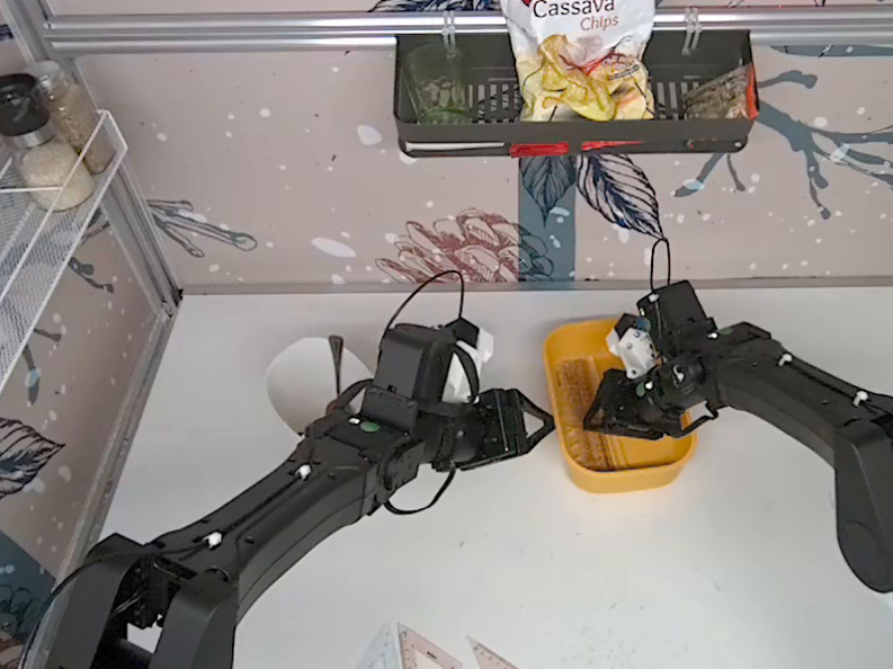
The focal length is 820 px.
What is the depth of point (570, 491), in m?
1.00
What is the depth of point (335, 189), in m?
1.15
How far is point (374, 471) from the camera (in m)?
0.63
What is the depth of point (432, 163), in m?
1.13
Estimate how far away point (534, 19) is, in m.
0.84
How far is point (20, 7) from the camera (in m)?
0.90
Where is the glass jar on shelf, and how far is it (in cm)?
(74, 114), 86.3 cm
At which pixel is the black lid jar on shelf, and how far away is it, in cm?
(17, 105), 78.5 cm
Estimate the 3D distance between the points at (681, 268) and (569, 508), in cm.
45.0
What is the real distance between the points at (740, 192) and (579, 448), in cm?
44.9
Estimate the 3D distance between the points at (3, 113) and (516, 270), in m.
0.69
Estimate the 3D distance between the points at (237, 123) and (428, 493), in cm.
60.3
